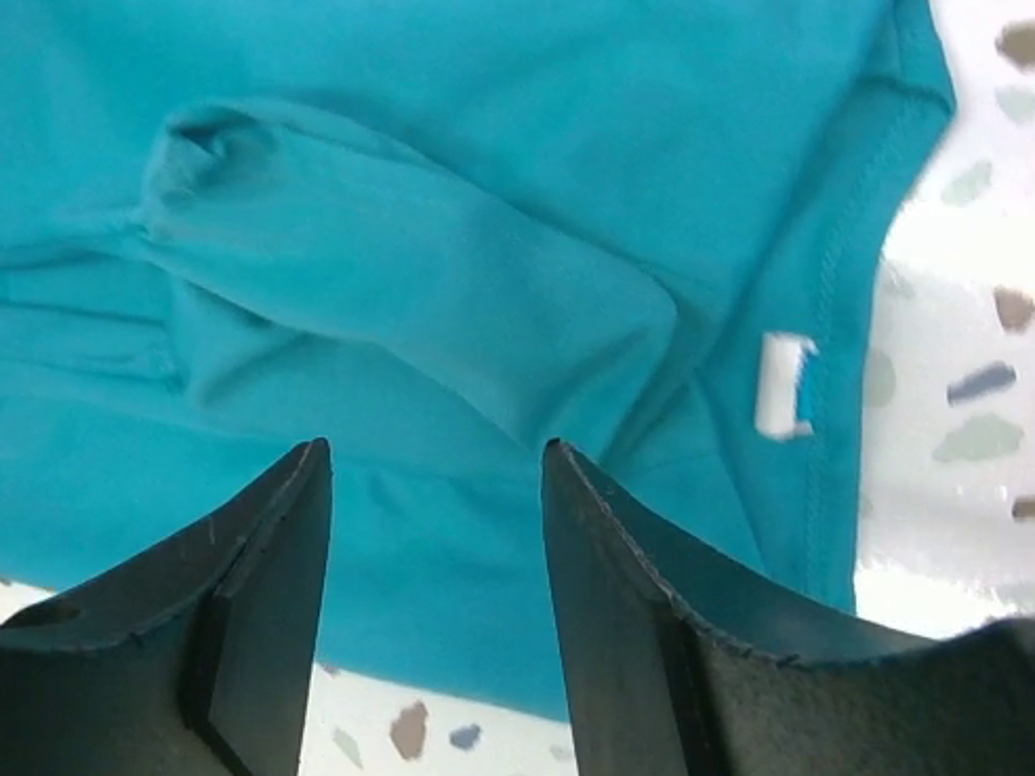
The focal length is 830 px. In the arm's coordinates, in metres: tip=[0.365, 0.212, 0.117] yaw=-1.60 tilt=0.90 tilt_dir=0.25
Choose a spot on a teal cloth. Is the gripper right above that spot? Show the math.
Teal cloth: at (114, 226)
Spot straight below the gripper: (530, 425)
Error right in the image ≈ -0.130 m
Error up in the image ≈ 0.058 m
Image right, in the arm's axes = (cos(yaw), sin(yaw)) = (cos(-1.60), sin(-1.60)) = (-0.029, -1.000)
Image up, in the arm's axes = (-sin(yaw), cos(yaw)) = (1.000, -0.029)
Move = error right * image right + error up * image up = -0.130 * (-0.029, -1.000) + 0.058 * (1.000, -0.029) = (0.062, 0.128) m
Goal = tip + move = (0.365, 0.212) + (0.062, 0.128) = (0.427, 0.340) m
Length of the move = sqrt(0.062^2 + 0.128^2) = 0.142 m
Lined up (within 0.02 m)? 0.142 >= 0.02, so no
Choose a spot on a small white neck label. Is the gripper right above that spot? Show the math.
Small white neck label: at (787, 352)
Spot straight below the gripper: (530, 425)
Error right in the image ≈ 0.065 m
Error up in the image ≈ 0.020 m
Image right, in the arm's axes = (cos(yaw), sin(yaw)) = (cos(-1.60), sin(-1.60)) = (-0.029, -1.000)
Image up, in the arm's axes = (-sin(yaw), cos(yaw)) = (1.000, -0.029)
Move = error right * image right + error up * image up = 0.065 * (-0.029, -1.000) + 0.020 * (1.000, -0.029) = (0.018, -0.066) m
Goal = tip + move = (0.365, 0.212) + (0.018, -0.066) = (0.383, 0.146) m
Length of the move = sqrt(0.018^2 + (-0.066)^2) = 0.068 m
Lined up (within 0.02 m)? 0.068 >= 0.02, so no
